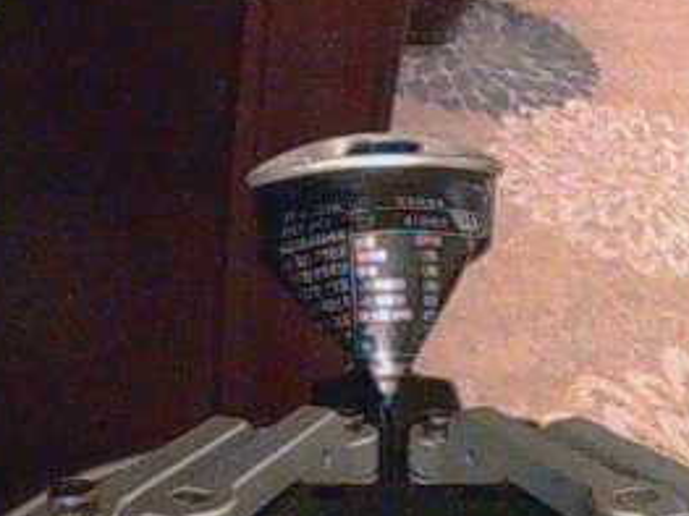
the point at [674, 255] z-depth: 101 centimeters.
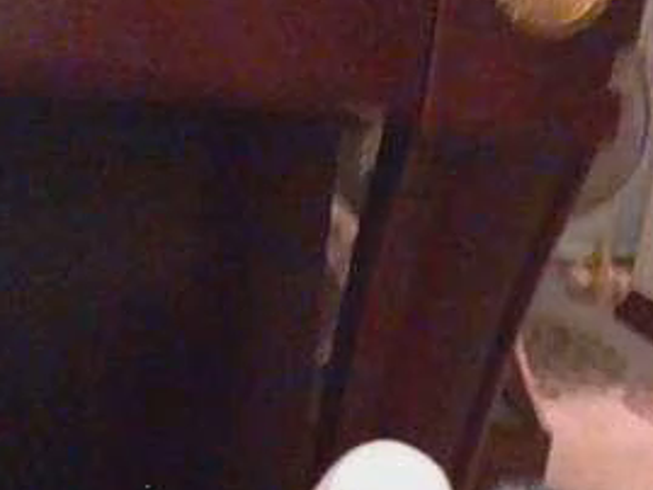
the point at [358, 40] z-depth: 30 centimeters.
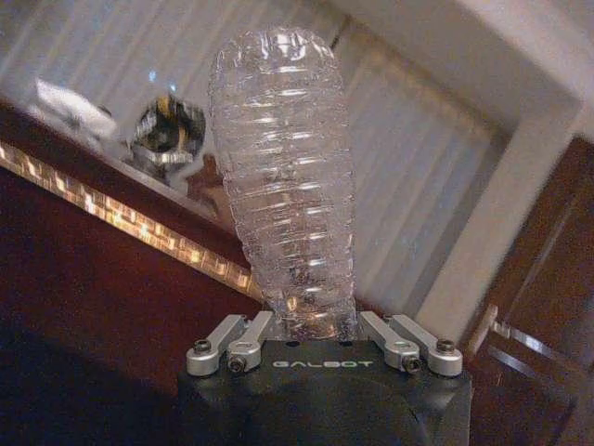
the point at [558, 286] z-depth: 179 centimeters.
